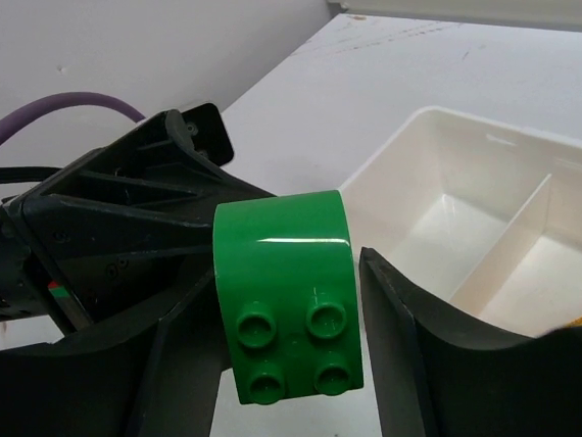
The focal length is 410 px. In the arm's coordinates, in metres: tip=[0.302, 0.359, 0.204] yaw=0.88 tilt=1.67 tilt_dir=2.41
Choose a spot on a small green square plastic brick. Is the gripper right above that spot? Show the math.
Small green square plastic brick: at (283, 254)
Going straight down, the gripper lands at: (400, 416)
Gap right in the picture ~ 0.015 m, after correcting for the viewing angle (in raw pixels, the point is left of the landing spot)
Gap up in the picture ~ -0.033 m, after correcting for the viewing angle (in raw pixels, the point is above the landing spot)
Picture right, in the arm's axes = (cos(yaw), sin(yaw)) = (cos(0.88), sin(0.88)) = (0.637, 0.771)
Picture up, in the arm's axes = (-sin(yaw), cos(yaw)) = (-0.771, 0.637)
Move = gap right * picture right + gap up * picture up = 0.015 * (0.637, 0.771) + (-0.033) * (-0.771, 0.637) = (0.035, -0.009) m
Target = tip + move = (0.302, 0.359) + (0.035, -0.009) = (0.337, 0.350) m
Length of the move = sqrt(0.035**2 + (-0.009)**2) = 0.036 m
Lined up (within 0.02 m)? 0.036 >= 0.02, so no
